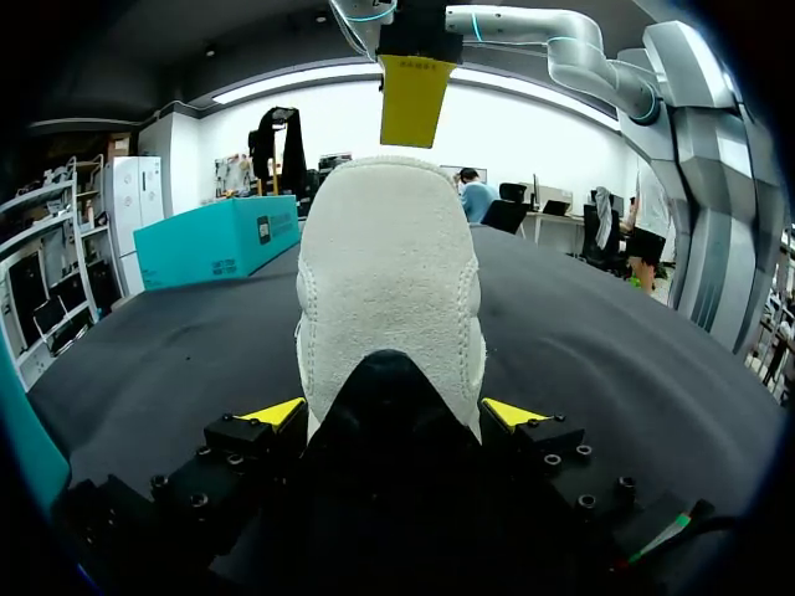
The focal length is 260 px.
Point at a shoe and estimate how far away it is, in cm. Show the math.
Location: (388, 286)
Edges: (298, 299), (479, 296)
Apparent size = sqrt((479 - 298)^2 + (299 - 296)^2) = 181 px
Actual size: about 5.7 cm
Distance = focal length * actual size / apparent size = 260 * 5.7 / 181 = 8.2 cm
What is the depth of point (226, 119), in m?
2.34
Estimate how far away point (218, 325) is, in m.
0.23
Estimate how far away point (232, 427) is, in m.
0.06
